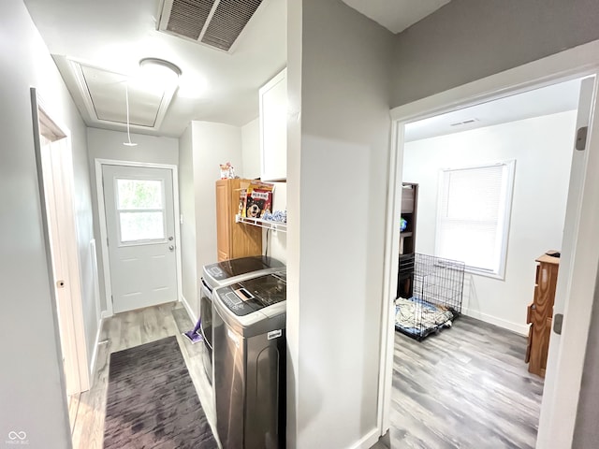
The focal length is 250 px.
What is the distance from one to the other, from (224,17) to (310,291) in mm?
1371

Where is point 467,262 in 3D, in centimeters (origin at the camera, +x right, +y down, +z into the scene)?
(224, 51, 334)

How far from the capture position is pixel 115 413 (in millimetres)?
1824

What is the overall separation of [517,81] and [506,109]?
1990mm

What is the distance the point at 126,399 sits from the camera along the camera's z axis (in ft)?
6.41

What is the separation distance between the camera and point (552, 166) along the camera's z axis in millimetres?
2594

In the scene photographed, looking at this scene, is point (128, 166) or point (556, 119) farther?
point (128, 166)

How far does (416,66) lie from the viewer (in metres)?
1.29

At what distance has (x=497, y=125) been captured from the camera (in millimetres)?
2951

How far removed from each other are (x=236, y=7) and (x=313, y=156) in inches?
29.3

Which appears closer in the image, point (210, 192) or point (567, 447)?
point (567, 447)

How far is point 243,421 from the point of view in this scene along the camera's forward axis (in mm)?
1269

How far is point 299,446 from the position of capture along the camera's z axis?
128 centimetres

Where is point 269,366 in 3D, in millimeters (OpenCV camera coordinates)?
(-159, 740, 1308)

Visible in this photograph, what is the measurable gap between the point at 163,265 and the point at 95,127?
6.27 feet

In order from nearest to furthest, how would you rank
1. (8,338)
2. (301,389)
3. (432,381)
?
1. (8,338)
2. (301,389)
3. (432,381)

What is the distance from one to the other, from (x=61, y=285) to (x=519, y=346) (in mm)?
4230

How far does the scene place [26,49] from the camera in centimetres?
114

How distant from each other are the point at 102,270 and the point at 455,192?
15.7 ft

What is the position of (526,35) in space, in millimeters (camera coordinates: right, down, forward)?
(853, -713, 942)

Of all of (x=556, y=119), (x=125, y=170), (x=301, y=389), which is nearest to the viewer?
(x=301, y=389)

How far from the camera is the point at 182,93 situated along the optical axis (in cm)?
202
